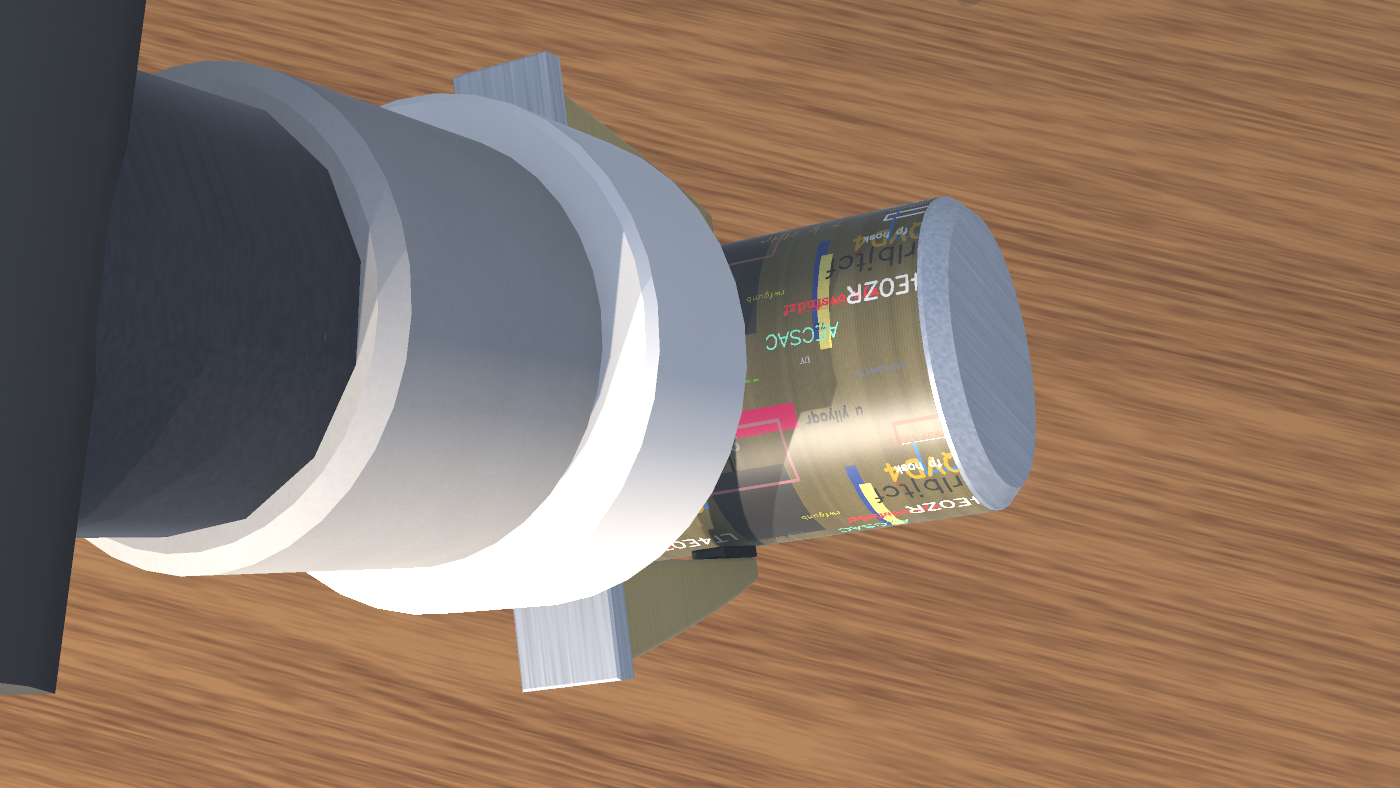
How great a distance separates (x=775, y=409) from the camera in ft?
1.226

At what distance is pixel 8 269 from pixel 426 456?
8.5cm

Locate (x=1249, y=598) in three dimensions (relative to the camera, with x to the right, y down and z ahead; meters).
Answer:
(0.166, 0.062, 0.568)

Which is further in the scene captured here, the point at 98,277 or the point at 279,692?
the point at 279,692

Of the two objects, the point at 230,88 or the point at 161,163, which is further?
the point at 230,88

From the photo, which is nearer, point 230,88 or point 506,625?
point 230,88

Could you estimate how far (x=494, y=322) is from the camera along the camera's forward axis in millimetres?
256

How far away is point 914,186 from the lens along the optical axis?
1.964 ft

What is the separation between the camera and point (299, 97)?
245 mm

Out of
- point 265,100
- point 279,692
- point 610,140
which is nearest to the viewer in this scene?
point 265,100

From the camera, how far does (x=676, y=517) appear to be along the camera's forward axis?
31.2cm

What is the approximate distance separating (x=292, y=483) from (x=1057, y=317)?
38.6 cm

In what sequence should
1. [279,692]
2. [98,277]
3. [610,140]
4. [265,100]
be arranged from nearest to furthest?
[98,277] → [265,100] → [610,140] → [279,692]

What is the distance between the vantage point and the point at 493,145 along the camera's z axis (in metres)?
0.299

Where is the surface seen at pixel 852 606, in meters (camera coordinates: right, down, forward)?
(0.046, 0.065, 0.571)

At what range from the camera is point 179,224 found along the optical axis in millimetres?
207

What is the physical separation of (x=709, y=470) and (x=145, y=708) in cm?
32.0

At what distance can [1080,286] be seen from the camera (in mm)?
590

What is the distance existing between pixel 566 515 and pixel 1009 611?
1.005 ft

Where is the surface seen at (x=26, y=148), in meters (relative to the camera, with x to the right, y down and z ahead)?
(-0.063, -0.023, 0.175)

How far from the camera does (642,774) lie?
563 millimetres

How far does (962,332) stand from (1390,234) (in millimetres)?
279

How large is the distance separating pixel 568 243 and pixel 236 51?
0.369 meters
